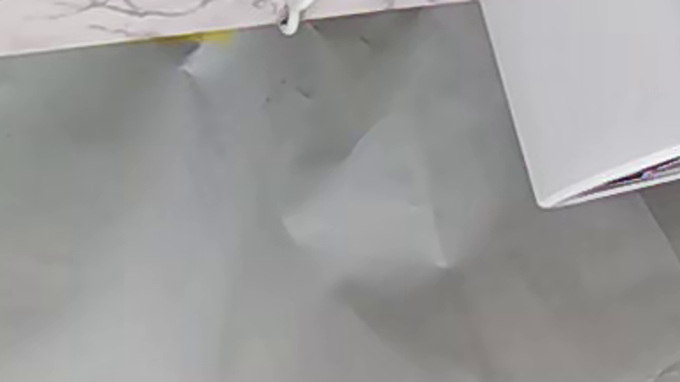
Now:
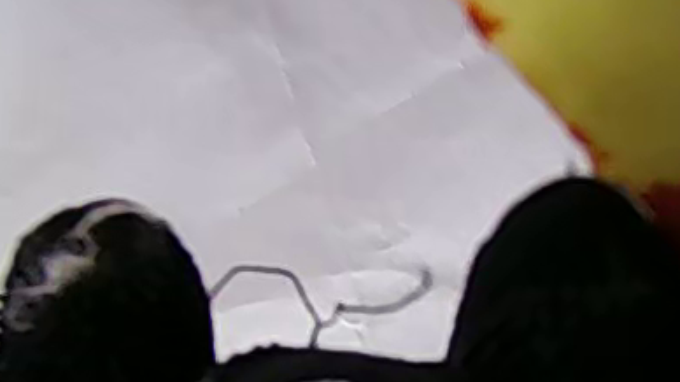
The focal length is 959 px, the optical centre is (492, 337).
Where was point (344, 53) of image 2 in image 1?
out of view
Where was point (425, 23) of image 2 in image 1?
[593, 364]
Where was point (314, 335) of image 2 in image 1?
out of view
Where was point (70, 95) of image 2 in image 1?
out of view
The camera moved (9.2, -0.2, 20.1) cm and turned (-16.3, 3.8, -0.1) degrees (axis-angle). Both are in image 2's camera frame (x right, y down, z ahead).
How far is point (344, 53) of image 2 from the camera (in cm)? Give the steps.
Match in image 1: out of view, so can't triangulate
Estimated depth ≈ 76.3 cm
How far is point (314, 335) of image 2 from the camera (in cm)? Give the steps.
Match in image 1: out of view, so can't triangulate
Estimated depth ≈ 75.1 cm
